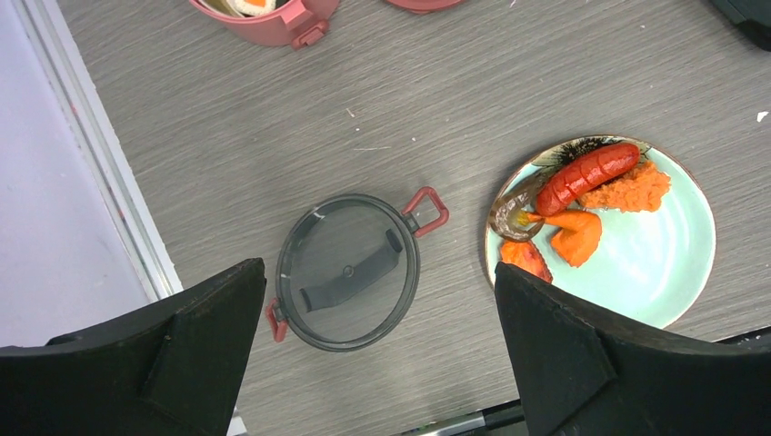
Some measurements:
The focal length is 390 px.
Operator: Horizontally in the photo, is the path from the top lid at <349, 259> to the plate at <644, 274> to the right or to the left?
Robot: Right.
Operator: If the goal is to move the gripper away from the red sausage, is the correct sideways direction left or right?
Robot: Left.
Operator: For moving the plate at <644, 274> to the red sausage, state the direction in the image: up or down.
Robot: Up.
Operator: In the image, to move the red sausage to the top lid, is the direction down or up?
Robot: Down.
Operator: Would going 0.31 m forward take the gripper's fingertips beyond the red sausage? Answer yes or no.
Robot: Yes.
